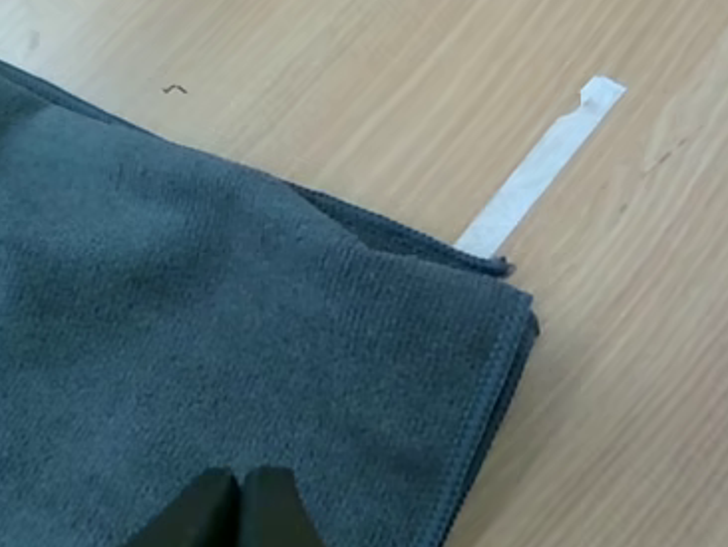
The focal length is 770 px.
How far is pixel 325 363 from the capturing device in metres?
0.229

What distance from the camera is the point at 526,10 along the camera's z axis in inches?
11.13

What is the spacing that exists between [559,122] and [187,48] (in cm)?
14.2

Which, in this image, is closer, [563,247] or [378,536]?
[378,536]

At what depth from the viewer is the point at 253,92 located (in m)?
0.285

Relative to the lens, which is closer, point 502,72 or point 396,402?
point 396,402

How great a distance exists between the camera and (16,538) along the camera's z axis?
0.225m

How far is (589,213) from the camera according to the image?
251mm

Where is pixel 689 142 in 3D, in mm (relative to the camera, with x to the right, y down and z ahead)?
(106, -43, 256)

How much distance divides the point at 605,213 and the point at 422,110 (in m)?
0.072

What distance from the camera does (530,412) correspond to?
0.758 feet

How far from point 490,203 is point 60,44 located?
0.602 ft

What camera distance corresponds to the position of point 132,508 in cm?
22.3

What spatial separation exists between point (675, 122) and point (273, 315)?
0.482 feet

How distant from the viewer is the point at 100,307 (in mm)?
246

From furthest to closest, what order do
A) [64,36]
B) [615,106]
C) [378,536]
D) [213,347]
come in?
[64,36]
[615,106]
[213,347]
[378,536]

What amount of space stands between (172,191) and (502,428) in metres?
0.130

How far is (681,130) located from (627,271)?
0.054m

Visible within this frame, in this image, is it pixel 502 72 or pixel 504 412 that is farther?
pixel 502 72

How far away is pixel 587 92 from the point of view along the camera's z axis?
0.878 feet

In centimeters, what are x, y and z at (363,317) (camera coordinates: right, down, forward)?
(0.0, 1.3, 22.8)

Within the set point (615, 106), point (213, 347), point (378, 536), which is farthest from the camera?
point (615, 106)

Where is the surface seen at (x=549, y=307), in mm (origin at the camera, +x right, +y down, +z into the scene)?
(58, 11, 242)
